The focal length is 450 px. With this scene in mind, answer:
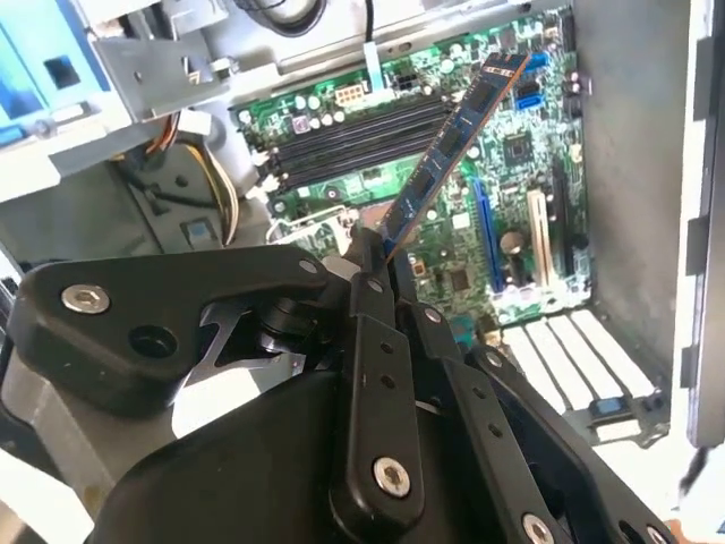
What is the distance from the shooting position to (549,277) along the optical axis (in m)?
0.38

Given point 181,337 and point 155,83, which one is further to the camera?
point 155,83

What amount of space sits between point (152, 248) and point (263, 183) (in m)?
0.12

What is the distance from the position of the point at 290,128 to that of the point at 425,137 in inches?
3.94

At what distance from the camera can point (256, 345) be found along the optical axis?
0.11 m

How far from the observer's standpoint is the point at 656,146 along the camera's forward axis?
255 mm

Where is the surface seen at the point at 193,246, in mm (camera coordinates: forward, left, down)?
(387, 146, -21)

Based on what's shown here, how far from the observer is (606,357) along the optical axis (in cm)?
34.9

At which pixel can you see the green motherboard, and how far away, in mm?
(499, 204), 361 mm

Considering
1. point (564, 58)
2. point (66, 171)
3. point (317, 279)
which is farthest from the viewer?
point (564, 58)

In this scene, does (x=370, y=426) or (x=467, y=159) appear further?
(x=467, y=159)

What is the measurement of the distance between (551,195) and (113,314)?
344mm

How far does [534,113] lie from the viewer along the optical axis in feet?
1.08

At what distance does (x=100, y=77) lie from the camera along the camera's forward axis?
17.7 centimetres

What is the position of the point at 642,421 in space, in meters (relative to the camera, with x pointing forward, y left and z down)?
(0.288, -0.183, 0.097)

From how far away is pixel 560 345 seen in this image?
375 millimetres

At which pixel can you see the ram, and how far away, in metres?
[452,141], 0.145 metres

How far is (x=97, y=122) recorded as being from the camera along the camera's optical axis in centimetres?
19.0

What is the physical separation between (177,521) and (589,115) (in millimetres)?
355
